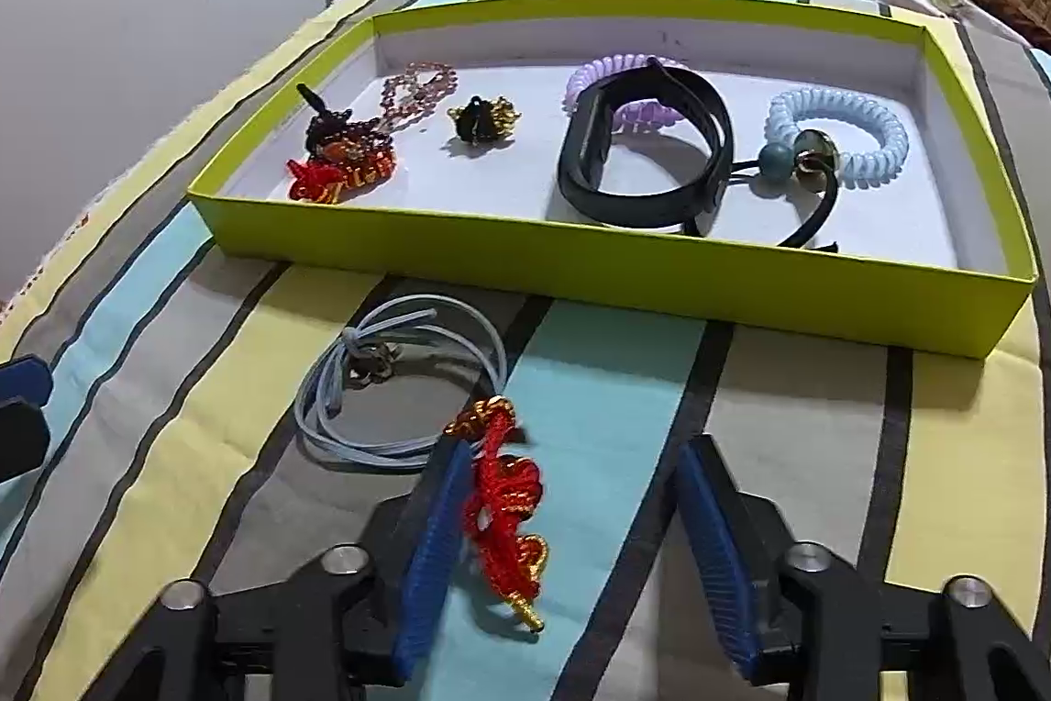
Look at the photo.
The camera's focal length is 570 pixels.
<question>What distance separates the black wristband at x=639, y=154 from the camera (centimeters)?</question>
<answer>19.6 cm</answer>
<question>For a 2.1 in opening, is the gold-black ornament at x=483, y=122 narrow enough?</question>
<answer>Yes</answer>
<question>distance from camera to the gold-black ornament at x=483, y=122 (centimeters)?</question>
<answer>20.2 cm</answer>
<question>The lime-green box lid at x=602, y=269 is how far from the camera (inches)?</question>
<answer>5.7 in</answer>
